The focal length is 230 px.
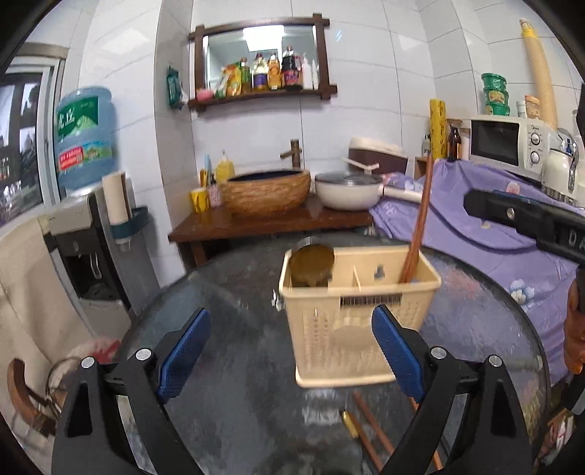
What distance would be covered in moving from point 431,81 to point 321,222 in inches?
49.13

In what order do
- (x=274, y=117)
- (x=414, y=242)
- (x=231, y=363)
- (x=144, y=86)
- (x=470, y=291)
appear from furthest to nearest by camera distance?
(x=274, y=117) → (x=144, y=86) → (x=470, y=291) → (x=231, y=363) → (x=414, y=242)

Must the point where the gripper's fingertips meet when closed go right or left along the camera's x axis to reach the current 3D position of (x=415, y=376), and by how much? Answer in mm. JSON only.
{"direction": "right", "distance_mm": 45}

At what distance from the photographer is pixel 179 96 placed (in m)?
0.72

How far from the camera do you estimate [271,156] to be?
3.667 ft

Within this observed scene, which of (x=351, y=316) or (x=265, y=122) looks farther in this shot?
(x=265, y=122)

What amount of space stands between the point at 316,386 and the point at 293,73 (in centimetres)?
115.5

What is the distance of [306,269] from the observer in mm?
220

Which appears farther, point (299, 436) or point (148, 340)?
point (148, 340)

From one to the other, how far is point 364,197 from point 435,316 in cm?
55.6

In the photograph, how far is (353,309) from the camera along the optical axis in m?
0.17

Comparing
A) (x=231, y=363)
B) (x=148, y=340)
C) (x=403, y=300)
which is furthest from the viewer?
(x=148, y=340)

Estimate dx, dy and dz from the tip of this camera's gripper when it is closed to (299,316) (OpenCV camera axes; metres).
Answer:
(0.006, 0.025, 0.053)

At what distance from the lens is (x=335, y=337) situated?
0.631ft

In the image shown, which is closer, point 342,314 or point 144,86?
point 342,314

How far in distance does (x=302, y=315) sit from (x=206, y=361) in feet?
0.65

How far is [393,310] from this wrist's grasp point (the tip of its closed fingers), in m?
0.10

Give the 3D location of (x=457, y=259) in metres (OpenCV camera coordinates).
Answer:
(0.429, 0.036, 0.467)

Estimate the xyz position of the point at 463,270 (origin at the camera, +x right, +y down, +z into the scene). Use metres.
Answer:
(0.409, 0.060, 0.419)

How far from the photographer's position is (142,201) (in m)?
0.77

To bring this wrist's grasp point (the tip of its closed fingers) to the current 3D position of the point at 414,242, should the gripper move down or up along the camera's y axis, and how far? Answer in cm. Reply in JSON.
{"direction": "up", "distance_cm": 3.8}

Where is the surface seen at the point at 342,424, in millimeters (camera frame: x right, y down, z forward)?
(56, 198, 185)

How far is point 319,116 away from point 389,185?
55.3cm

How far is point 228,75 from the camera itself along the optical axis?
2.767 ft

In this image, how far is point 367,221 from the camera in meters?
0.80

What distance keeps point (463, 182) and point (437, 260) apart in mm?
579

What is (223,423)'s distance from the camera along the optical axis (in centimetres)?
19.1
